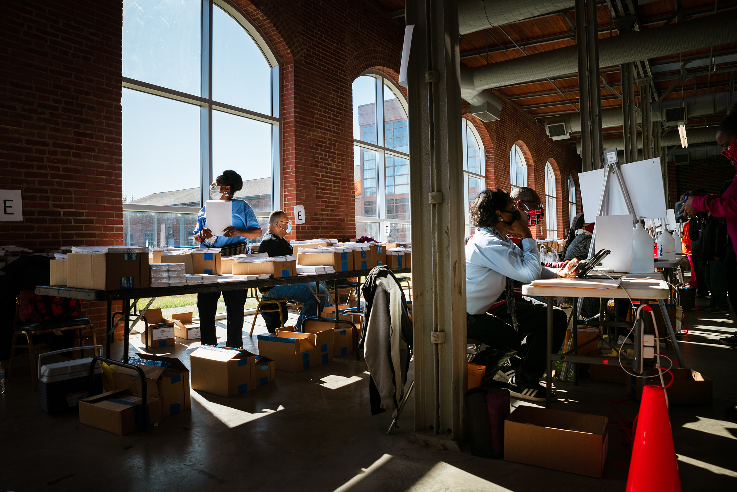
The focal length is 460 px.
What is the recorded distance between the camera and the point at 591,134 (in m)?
4.99

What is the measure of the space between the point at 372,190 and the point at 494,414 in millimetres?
6539

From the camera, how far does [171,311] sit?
7.20 meters

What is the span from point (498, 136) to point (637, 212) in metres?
9.46

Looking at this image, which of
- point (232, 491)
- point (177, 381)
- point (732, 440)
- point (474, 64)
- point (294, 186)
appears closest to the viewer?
point (232, 491)

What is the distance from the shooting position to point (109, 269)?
8.02ft

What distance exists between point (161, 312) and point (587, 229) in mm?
4094

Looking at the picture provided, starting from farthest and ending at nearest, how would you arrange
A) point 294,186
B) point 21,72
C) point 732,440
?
point 294,186 > point 21,72 > point 732,440

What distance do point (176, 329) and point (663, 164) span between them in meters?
13.0

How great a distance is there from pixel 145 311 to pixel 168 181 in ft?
6.32

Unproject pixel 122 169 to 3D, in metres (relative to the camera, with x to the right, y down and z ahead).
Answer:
(-2.43, -0.75, 4.58)

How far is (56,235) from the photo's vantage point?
13.1 feet

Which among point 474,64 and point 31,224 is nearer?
point 31,224

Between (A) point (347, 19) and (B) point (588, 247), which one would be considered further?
(A) point (347, 19)

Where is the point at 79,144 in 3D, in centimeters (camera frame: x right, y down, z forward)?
(-259, -91, 416)

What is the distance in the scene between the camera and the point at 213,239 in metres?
3.77

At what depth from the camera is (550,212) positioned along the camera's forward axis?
1612cm

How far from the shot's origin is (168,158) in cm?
512

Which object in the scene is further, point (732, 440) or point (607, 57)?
point (607, 57)

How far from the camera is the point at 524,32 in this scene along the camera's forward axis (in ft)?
27.3

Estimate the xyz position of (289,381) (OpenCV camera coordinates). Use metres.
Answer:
(-0.55, 0.93, 3.20)

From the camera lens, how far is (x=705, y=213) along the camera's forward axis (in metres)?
4.89

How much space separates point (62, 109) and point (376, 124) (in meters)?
5.17
